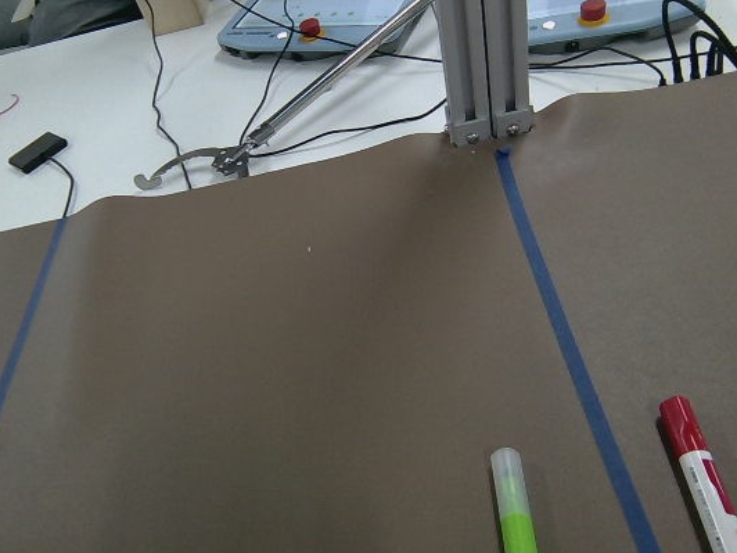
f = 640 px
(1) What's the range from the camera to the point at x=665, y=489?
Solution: 12.9 in
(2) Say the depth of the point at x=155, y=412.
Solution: 16.7 in
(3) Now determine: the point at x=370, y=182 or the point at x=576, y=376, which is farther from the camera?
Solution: the point at x=370, y=182
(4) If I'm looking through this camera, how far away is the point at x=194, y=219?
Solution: 21.7 in
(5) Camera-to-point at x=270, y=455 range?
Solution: 15.1 in
